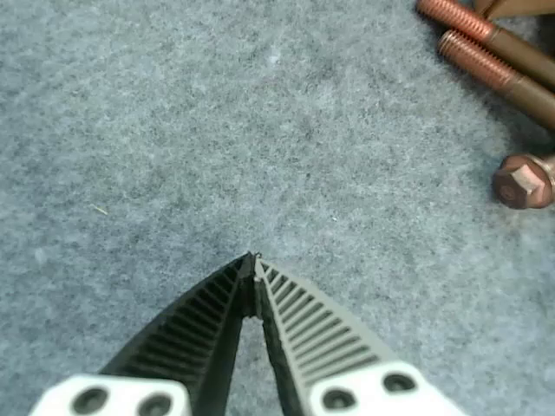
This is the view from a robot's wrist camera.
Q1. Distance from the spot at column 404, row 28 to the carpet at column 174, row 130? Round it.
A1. About 9 cm apart.

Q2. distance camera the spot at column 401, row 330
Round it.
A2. The camera is 13 cm from the spot at column 401, row 330.

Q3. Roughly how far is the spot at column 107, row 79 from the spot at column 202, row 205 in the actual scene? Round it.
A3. I get 6 cm.

